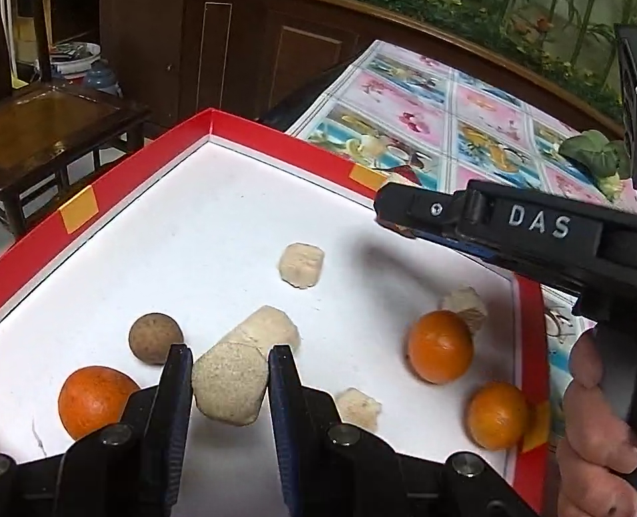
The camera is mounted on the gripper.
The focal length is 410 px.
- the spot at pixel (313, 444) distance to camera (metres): 0.080
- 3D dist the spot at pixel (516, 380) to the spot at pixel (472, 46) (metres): 1.324
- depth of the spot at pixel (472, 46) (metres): 1.198
